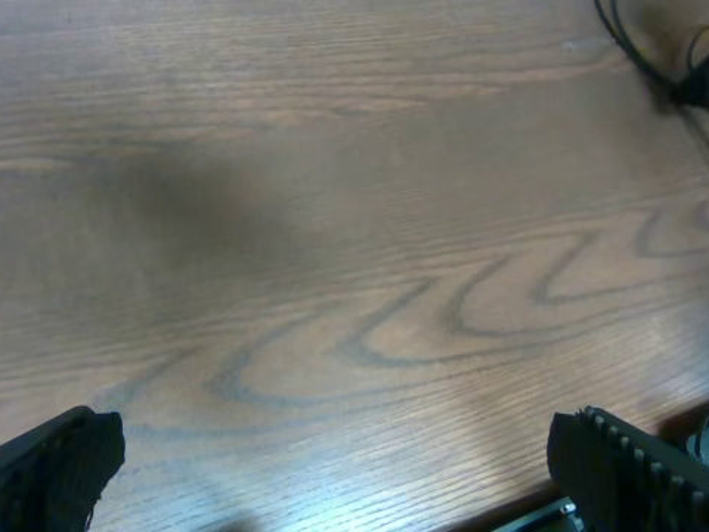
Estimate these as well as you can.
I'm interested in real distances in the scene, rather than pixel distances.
Measured point to point, pixel <22, 176> and pixel <272, 73> are 24.4 cm apart.
As far as I can tell, pixel <477, 336> is 44.3 cm from the camera.
When pixel <641, 308> and pixel <43, 229> are compared by camera distance, the farther is pixel <641, 308>.
Relative to the camera, pixel <22, 176> sits at a depth of 39.1 cm.
Relative to the camera, pixel <228, 506> sits at a depth of 35.7 cm.
Measured from the camera, pixel <336, 454> is 38.6 cm away.
Pixel <43, 229> and pixel <477, 336> are 38.4 cm apart.
Pixel <228, 506> and pixel <641, 308> are 43.3 cm apart.
